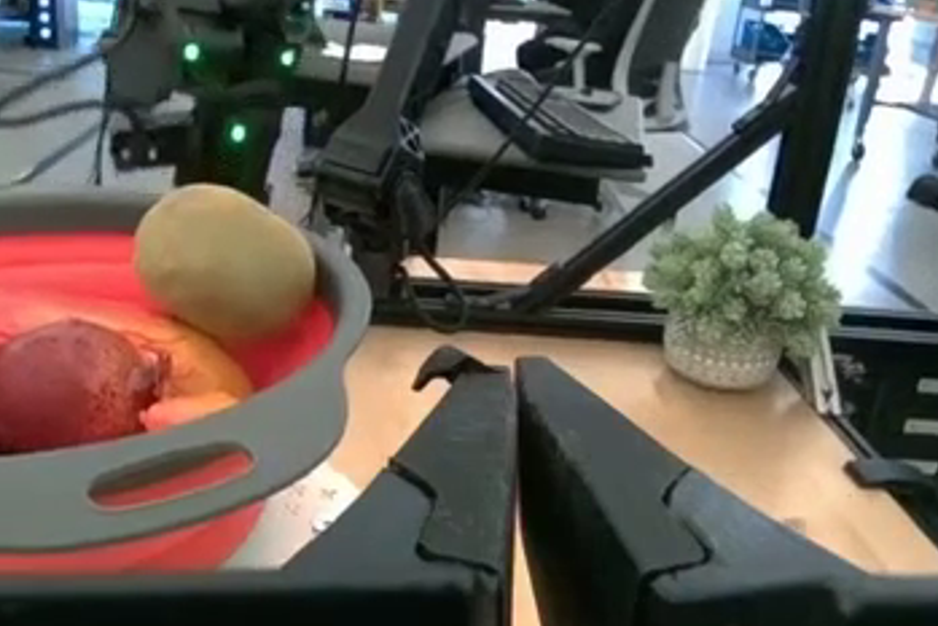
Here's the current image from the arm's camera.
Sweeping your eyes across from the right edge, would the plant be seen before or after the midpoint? before
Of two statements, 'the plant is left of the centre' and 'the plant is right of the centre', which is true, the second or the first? the second
